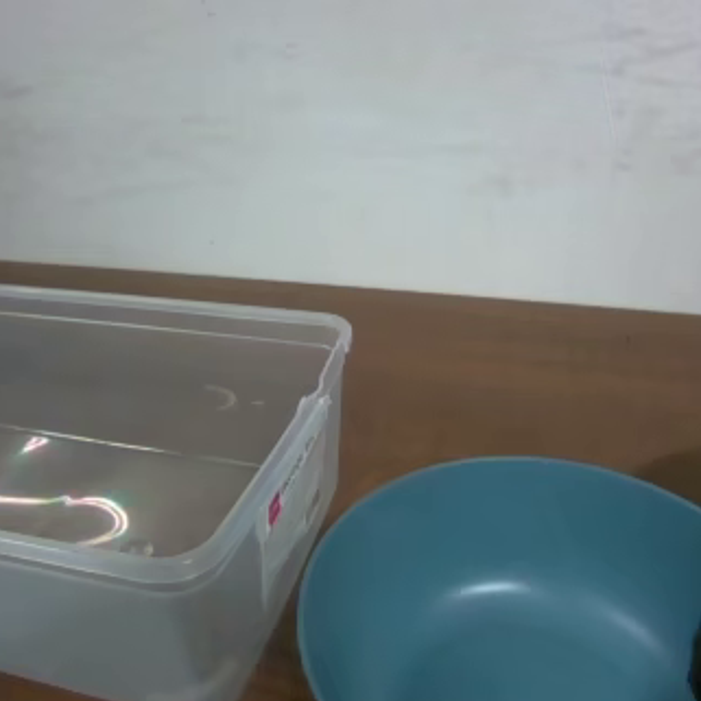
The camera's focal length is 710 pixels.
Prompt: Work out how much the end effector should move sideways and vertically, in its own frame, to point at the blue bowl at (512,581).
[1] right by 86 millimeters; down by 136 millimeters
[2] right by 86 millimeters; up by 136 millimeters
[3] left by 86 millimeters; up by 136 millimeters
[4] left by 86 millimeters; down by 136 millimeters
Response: [1]

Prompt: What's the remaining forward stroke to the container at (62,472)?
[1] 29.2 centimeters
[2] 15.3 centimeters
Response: [1]

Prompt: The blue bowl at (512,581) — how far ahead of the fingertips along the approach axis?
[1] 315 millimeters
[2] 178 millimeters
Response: [2]

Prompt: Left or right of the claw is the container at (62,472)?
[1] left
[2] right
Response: [1]

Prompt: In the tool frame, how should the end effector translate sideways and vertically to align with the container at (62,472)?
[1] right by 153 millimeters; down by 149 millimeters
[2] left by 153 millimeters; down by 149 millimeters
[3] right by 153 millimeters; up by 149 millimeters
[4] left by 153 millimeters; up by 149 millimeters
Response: [2]

